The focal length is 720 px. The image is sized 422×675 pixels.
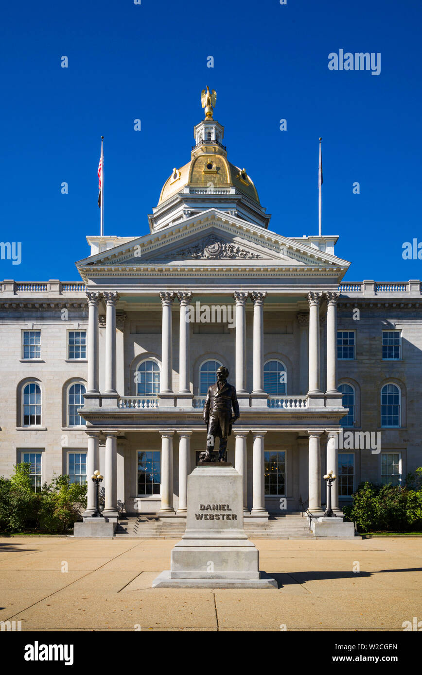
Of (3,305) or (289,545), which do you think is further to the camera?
(3,305)

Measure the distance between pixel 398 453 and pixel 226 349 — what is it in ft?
43.8

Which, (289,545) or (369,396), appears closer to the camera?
(289,545)

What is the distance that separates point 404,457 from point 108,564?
94.6 ft

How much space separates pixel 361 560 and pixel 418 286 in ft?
92.8

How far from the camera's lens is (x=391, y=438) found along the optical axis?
4731 cm

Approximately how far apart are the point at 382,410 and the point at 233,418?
3063cm

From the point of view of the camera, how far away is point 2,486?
39.5m

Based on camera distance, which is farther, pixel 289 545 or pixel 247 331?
pixel 247 331

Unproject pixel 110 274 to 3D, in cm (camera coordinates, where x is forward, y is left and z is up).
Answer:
(4100, 575, 362)

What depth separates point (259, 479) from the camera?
4006cm

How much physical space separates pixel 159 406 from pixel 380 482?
1633 centimetres

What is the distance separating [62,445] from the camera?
1847 inches

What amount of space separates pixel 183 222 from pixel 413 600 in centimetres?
2891

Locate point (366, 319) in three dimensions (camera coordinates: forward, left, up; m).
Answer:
(48.53, -10.49, 1.20)

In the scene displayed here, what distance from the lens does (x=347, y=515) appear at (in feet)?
135

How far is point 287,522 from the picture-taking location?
38.3m

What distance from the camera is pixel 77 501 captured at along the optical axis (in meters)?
42.0

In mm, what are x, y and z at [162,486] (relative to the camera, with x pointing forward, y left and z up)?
(40219, 2734, -8364)

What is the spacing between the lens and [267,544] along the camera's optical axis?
31.9 metres

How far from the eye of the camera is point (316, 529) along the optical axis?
1430 inches
